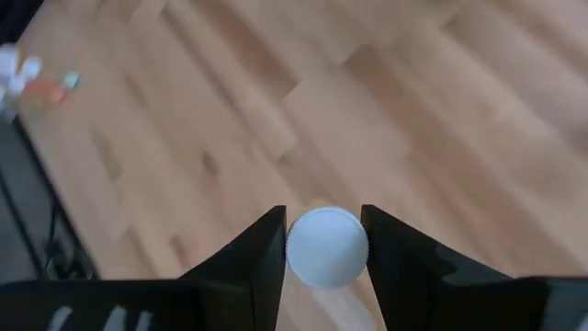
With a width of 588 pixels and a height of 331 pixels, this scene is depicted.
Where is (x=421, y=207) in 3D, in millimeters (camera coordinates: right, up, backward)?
(119, -41, -290)

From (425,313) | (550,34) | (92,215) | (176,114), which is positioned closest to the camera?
(425,313)

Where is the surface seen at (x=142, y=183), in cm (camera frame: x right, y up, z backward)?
(-21.8, -2.5, -41.2)

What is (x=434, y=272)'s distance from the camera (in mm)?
59

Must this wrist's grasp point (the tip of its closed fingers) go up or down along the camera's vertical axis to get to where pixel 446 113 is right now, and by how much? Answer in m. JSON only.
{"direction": "up", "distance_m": 0.068}

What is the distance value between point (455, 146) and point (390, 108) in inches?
2.84

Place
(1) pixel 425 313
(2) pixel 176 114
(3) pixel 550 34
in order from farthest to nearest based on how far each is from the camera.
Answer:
1. (2) pixel 176 114
2. (3) pixel 550 34
3. (1) pixel 425 313

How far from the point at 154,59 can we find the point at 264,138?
0.683ft

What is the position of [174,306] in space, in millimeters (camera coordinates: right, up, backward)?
(-15, -17, -35)

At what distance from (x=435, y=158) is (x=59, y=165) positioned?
55.5 centimetres

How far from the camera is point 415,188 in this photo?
29.2 centimetres

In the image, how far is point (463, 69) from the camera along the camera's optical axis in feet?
0.92

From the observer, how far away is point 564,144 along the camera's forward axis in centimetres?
25.3

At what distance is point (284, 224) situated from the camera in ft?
0.30

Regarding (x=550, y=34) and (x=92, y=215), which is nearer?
(x=550, y=34)

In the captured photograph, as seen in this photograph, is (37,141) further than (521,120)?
Yes

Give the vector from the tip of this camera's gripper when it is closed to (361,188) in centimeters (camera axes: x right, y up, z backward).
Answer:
(5.4, -0.6, -20.0)

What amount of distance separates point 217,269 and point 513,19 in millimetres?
332

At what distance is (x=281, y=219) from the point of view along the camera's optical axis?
9.2 centimetres

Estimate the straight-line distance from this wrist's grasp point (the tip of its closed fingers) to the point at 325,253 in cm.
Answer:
2.1

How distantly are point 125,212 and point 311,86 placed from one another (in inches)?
12.53

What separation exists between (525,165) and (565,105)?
5.9cm

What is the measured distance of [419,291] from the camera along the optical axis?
0.06 meters

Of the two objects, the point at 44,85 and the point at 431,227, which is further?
the point at 44,85

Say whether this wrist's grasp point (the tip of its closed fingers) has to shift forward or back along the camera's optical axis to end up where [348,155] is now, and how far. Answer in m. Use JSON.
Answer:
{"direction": "forward", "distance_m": 0.206}

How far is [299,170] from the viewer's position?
33.3 cm

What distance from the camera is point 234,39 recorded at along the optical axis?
0.37m
